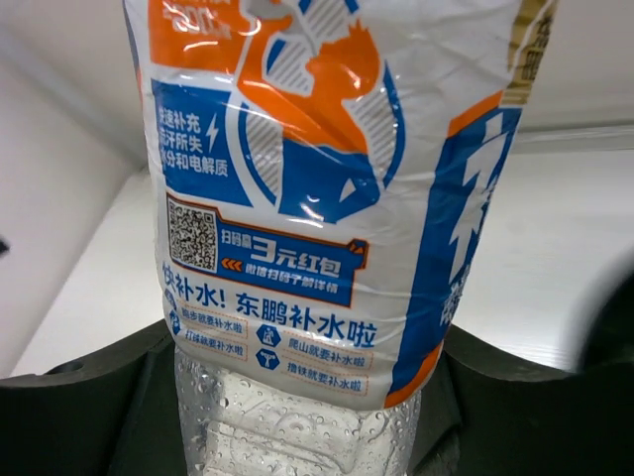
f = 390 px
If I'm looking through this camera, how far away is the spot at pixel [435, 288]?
74mm
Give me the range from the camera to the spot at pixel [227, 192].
72mm
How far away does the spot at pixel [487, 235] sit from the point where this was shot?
486mm
